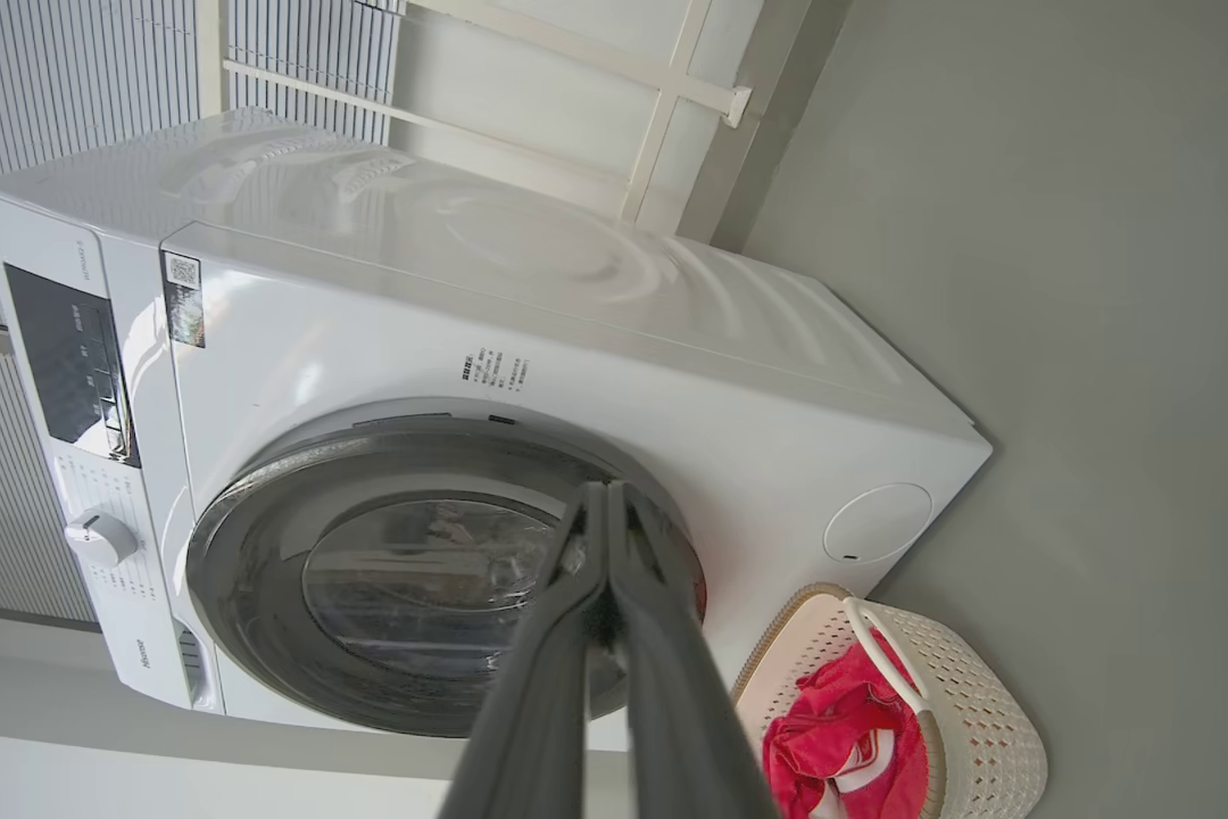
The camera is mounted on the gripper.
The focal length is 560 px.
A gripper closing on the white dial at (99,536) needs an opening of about 52 millimetres.
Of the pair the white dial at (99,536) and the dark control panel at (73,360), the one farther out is the white dial.
